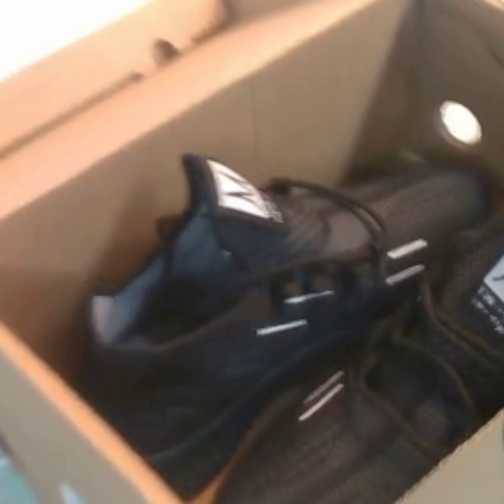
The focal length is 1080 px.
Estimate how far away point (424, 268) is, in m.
0.541
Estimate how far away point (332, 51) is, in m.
0.578
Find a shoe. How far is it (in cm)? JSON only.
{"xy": [269, 277], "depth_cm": 49.4}
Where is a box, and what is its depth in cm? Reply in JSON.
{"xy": [309, 60], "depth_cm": 56.9}
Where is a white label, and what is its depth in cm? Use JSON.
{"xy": [237, 196], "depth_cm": 49.5}
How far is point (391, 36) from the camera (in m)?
0.608
